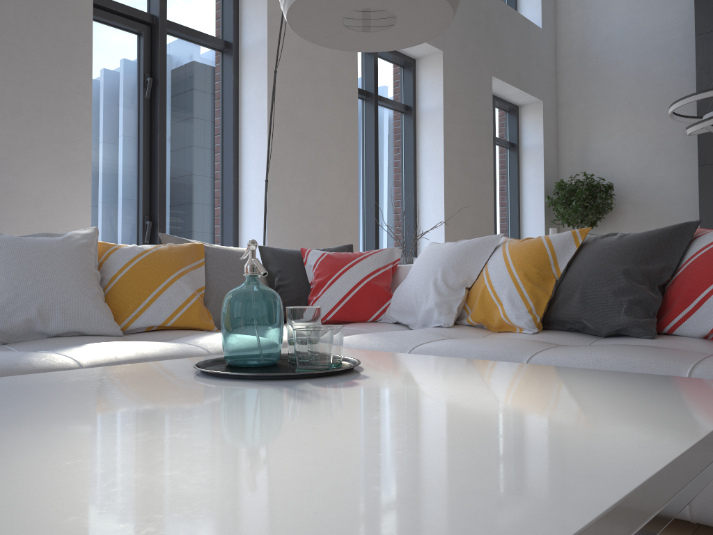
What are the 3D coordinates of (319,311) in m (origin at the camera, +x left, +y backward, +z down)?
(0.08, -1.32, 0.09)

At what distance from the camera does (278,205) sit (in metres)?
4.58

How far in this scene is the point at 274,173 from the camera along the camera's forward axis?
4557 millimetres

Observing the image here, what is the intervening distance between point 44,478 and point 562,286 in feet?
6.88

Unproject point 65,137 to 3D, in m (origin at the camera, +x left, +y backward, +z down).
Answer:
(1.62, -3.43, -0.72)

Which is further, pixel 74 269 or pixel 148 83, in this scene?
pixel 148 83

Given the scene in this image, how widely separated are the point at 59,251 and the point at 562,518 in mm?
2246

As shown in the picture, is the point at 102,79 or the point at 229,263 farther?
the point at 102,79

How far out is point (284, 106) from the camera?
465 cm

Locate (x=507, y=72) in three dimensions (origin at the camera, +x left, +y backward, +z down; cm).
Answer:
(-179, -730, -231)

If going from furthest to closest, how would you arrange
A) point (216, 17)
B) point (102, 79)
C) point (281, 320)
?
point (216, 17), point (102, 79), point (281, 320)

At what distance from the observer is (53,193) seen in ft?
11.1

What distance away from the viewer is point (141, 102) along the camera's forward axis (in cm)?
425

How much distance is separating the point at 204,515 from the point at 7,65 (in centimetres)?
348

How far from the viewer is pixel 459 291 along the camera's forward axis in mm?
2614

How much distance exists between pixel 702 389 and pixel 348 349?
0.86 meters

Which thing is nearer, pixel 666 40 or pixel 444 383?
pixel 444 383

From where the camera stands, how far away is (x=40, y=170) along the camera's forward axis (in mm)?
3323

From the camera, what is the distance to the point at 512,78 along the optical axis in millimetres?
7372

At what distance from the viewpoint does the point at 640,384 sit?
3.35ft

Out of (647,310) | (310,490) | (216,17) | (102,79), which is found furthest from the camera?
(216,17)

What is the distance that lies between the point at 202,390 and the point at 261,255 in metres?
2.38

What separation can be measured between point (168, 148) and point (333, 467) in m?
4.23
